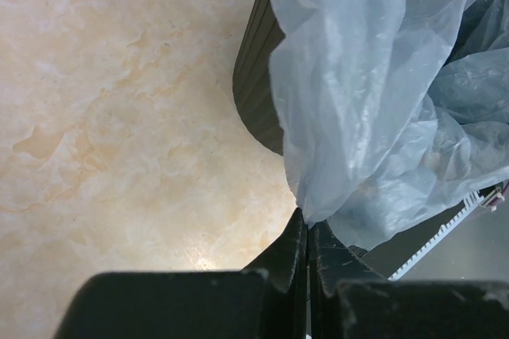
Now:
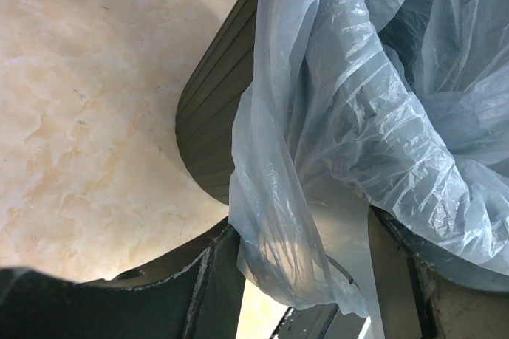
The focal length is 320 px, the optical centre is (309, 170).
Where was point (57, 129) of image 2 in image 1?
[149, 45]
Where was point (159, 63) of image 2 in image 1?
[237, 17]
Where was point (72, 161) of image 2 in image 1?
[152, 69]
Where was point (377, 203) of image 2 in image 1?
moved
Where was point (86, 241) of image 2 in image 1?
[142, 130]
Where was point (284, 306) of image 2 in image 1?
hidden
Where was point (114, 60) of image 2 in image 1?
[203, 7]
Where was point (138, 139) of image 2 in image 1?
[203, 69]
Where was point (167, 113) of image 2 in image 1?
[231, 56]
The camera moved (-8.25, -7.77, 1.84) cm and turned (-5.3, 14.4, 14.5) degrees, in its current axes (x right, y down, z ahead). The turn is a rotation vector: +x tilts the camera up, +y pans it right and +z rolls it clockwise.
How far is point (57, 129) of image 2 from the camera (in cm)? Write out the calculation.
Match in image 1: (149, 45)
Lens distortion: small
Corrected for the turn = (149, 45) rotated by (5.3, -14.4, -14.5) degrees = (-18, 48)
Parallax in y = 48 - 129 = -81 px
Pixels from centre = 48 - 170 = -122 px
Depth = (focal length * move down - pixels from centre * move ahead) / parallax = (320 * (-7.77) - (-122) * 1.84) / (-81) = (-2486.4 - (-224.48)) / (-81) = -2261.92 / (-81) = 27.9 cm
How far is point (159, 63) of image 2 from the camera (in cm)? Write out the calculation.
Match in image 1: (237, 17)
Lens distortion: small
Corrected for the turn = (237, 17) rotated by (5.3, -14.4, -14.5) degrees = (91, -3)
Parallax in x = 91 - 159 = -68 px
Pixels from centre = 91 - 309 = -218 px
Depth = (focal length * move right - pixels from centre * move ahead) / parallax = (320 * (-8.25) - (-218) * 1.84) / (-68) = (-2640 - (-401.12)) / (-68) = -2238.88 / (-68) = 32.9 cm
